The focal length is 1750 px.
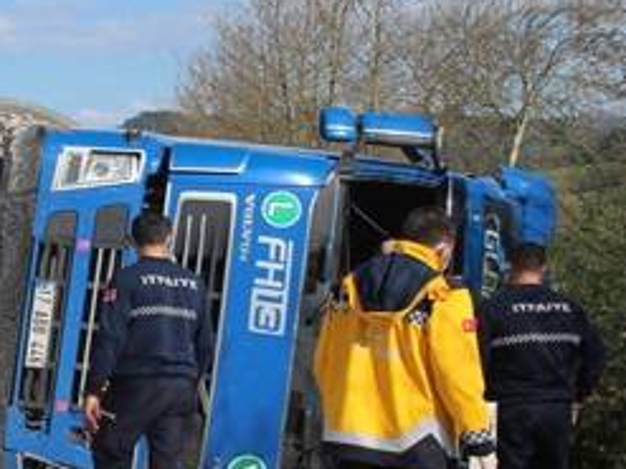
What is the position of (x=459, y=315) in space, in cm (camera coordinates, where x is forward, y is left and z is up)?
(688, -56, -31)

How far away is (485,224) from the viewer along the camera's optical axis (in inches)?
462

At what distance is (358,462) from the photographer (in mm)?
6861

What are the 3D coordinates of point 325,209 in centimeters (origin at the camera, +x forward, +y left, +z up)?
(1088, -7, 16)

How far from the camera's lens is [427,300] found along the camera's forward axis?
687 centimetres

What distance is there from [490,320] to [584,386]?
0.58 metres

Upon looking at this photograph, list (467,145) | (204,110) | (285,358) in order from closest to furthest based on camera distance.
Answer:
(285,358), (467,145), (204,110)

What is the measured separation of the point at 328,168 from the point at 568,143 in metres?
3.20

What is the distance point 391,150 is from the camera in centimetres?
1277

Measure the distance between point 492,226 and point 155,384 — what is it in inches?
146

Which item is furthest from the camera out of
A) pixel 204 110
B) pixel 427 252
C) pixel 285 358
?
pixel 204 110

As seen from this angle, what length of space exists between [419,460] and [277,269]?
3941mm

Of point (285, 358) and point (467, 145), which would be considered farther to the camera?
point (467, 145)

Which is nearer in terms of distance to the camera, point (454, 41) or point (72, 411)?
point (72, 411)

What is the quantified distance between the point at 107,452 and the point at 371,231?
4.12 metres

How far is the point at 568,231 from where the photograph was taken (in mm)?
12997

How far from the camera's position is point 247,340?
10.6 m

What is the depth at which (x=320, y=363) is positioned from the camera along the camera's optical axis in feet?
23.4

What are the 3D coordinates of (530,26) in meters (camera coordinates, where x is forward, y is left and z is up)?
(27.19, -3.26, 3.13)

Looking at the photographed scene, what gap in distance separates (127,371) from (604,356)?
2.48 meters

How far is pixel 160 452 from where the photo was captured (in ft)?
29.3

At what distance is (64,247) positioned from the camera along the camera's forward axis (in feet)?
35.3

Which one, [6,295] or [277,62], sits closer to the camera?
[6,295]
